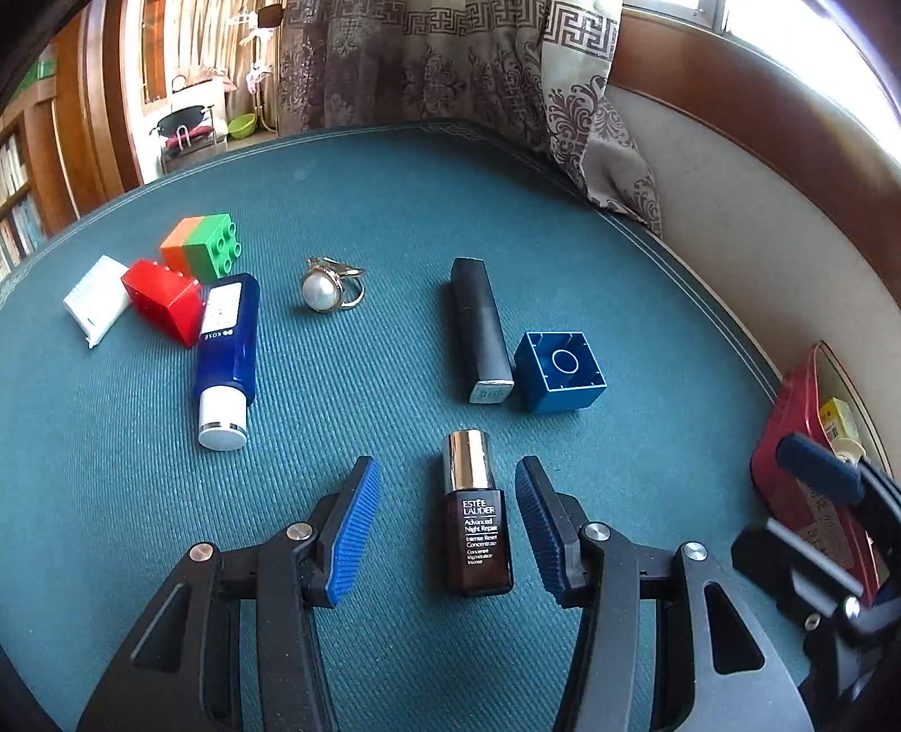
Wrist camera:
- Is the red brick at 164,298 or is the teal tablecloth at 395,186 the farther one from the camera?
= teal tablecloth
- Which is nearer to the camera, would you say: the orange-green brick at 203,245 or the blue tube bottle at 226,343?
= blue tube bottle
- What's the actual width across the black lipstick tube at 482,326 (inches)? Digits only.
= 0.8
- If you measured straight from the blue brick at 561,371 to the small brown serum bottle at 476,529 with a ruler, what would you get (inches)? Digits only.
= 2.9
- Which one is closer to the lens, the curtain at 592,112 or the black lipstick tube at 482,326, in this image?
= black lipstick tube
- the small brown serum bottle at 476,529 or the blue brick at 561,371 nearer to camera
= small brown serum bottle
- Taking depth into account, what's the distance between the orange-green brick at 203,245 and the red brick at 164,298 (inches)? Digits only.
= 1.7
